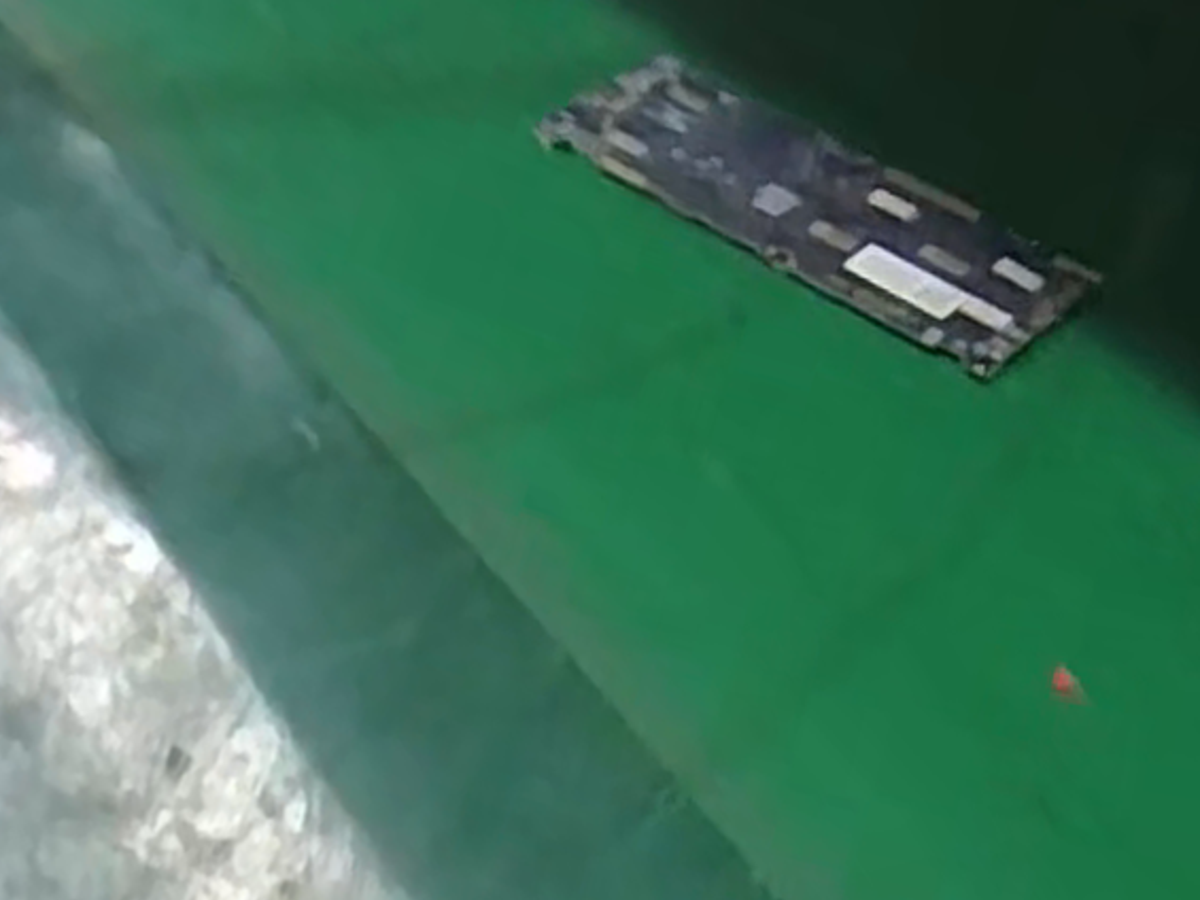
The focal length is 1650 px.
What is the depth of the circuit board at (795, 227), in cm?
35.9
